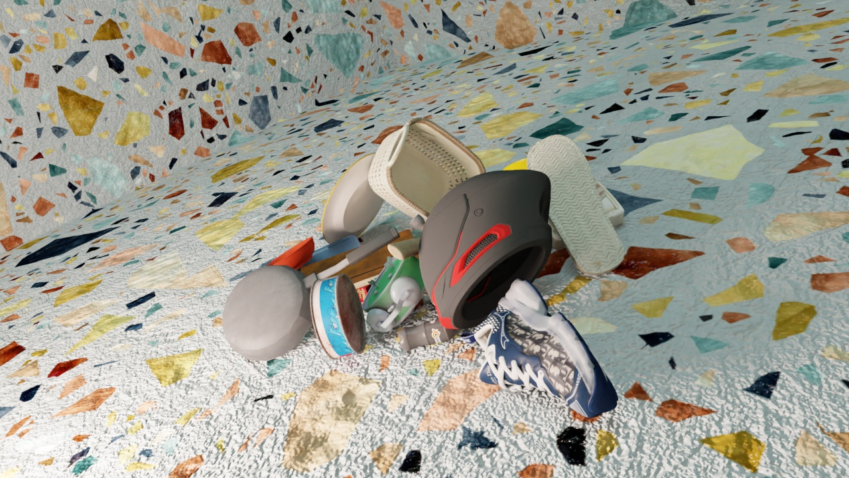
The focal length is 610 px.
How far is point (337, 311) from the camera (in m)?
0.942
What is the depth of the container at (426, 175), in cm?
128.5
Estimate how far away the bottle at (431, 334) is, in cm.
93.0
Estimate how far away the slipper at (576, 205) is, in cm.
102.5
